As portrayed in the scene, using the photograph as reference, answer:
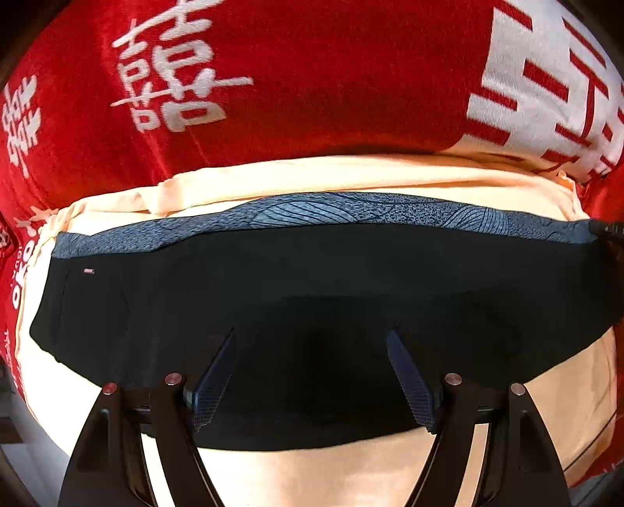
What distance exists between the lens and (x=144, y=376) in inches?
6.74

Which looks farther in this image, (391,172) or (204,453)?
(391,172)

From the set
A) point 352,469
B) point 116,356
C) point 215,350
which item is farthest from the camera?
point 116,356

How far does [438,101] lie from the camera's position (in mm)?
146

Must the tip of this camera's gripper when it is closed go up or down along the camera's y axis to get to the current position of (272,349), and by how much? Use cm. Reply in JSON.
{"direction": "down", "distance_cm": 2.7}

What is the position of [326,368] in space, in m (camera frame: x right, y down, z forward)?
(0.009, 0.073, 0.160)

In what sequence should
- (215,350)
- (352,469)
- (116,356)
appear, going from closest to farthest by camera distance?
(215,350) < (352,469) < (116,356)

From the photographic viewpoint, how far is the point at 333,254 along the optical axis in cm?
18.6

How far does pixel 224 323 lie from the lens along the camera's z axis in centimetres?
18.0

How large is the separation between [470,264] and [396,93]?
0.154 metres

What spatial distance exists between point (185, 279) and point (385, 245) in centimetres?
17.9

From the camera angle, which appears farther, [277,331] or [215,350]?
[277,331]

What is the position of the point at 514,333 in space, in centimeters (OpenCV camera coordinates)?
(17.5, 5.9, 15.0)

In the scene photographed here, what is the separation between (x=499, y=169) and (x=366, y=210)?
0.185 metres

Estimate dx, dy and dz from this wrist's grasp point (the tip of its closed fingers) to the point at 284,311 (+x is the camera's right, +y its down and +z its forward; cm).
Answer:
(-2.2, -0.1, 4.7)

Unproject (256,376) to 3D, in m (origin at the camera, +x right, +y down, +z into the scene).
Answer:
(-0.043, 0.083, 0.163)

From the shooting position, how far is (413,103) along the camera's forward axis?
154 mm

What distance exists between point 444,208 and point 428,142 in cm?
7.1

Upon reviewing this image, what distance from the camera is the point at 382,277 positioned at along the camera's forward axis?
17.6 cm

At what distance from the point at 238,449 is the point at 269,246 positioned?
0.567 feet

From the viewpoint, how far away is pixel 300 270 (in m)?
0.186

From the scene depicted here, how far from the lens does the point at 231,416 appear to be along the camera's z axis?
15.4cm

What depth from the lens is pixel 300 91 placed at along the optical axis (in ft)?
0.510

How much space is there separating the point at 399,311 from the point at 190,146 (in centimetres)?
25.4

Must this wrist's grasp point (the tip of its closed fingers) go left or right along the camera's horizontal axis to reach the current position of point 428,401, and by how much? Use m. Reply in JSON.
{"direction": "right", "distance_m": 0.039}

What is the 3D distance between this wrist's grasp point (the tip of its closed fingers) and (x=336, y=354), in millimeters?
45

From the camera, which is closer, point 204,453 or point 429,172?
point 204,453
